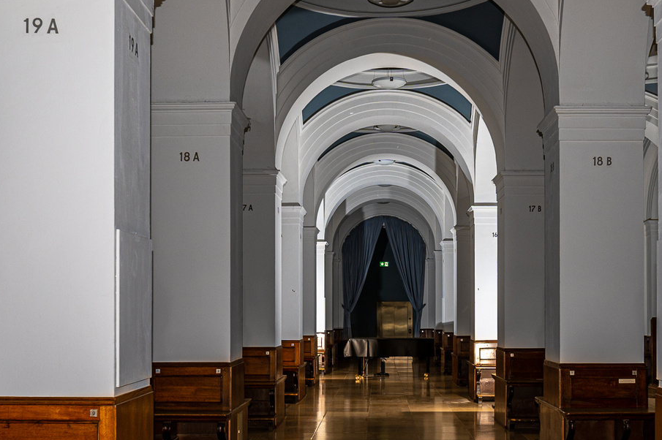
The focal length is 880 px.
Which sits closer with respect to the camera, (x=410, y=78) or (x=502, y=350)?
(x=502, y=350)

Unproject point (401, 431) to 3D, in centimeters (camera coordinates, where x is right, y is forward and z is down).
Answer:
(89, 1094, 267)

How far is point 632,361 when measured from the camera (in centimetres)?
774

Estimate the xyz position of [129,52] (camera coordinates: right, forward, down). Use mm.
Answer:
(-1088, 4947, -911)

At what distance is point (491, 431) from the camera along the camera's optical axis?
10705 millimetres

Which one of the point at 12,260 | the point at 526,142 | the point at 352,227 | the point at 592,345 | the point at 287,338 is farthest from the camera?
the point at 352,227

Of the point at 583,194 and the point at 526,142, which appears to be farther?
the point at 526,142

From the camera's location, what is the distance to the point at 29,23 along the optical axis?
185 inches

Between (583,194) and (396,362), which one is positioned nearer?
(583,194)

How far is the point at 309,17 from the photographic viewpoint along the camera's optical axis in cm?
1203

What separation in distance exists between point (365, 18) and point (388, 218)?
25163 mm

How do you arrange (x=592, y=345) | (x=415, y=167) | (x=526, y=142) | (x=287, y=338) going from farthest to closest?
1. (x=415, y=167)
2. (x=287, y=338)
3. (x=526, y=142)
4. (x=592, y=345)

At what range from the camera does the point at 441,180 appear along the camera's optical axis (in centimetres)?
2143

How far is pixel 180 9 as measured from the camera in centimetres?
842

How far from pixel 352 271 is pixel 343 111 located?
819 inches

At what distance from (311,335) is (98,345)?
14.5 m

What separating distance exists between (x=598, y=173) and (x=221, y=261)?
360 cm

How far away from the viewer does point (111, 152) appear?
464 cm

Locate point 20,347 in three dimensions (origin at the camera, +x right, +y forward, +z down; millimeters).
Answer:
(-1556, 4603, 648)

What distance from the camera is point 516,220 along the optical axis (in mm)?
11390

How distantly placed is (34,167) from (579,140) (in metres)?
4.94

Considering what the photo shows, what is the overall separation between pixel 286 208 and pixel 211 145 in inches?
310

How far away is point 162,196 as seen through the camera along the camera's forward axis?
849 centimetres
